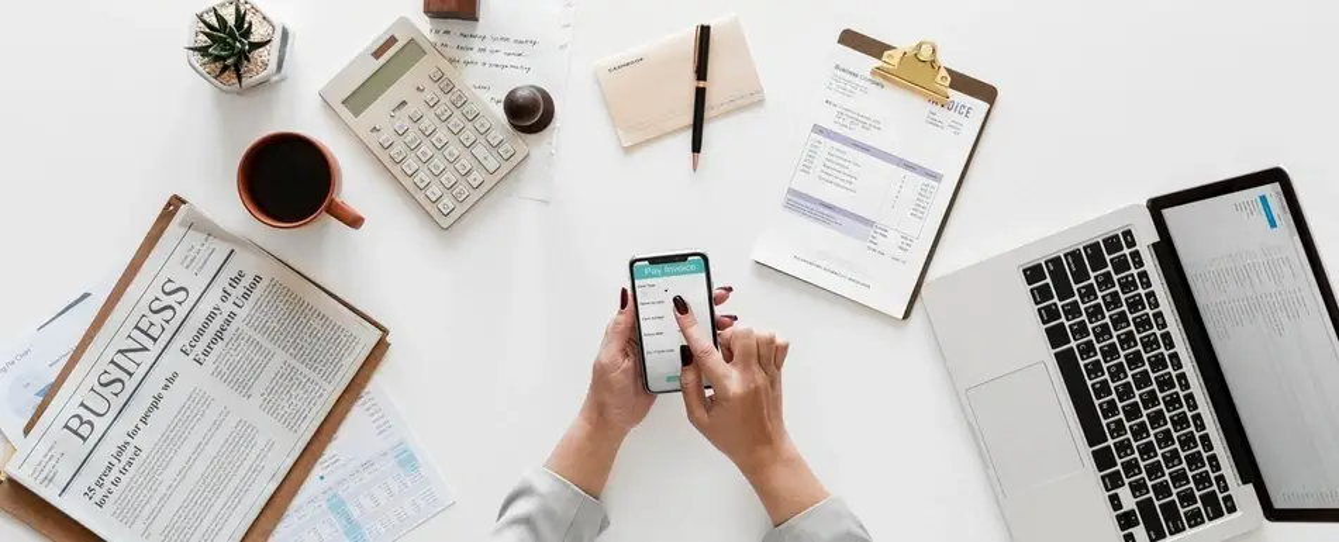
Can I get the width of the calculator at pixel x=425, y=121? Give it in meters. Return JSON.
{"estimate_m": 0.11}
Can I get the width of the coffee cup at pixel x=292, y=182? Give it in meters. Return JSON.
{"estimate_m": 0.09}
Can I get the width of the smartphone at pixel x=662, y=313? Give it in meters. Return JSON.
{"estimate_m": 0.07}
